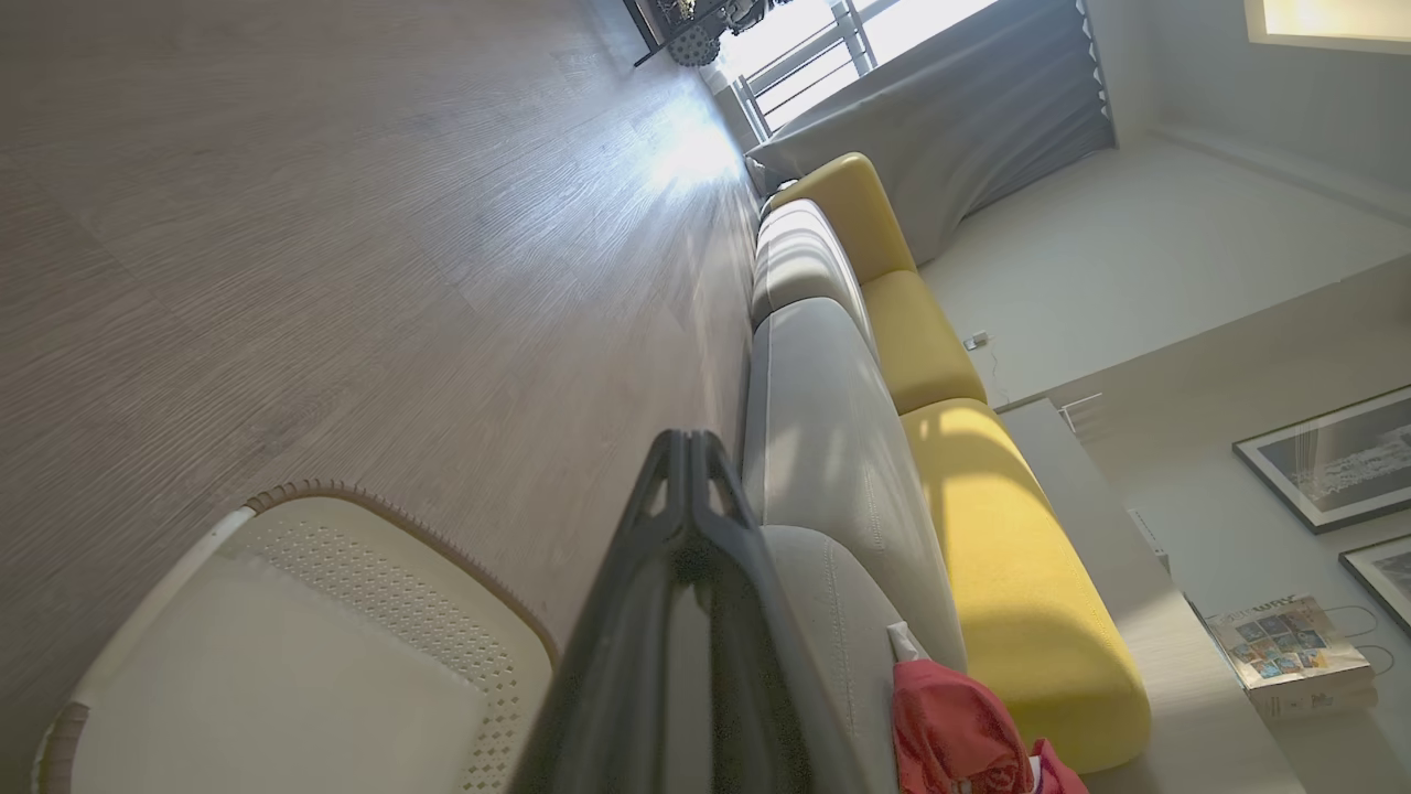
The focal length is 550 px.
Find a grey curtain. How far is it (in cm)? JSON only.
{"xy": [947, 121], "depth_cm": 337.0}
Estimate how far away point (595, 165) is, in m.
1.36
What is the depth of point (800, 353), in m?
1.54
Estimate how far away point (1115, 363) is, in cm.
210.7
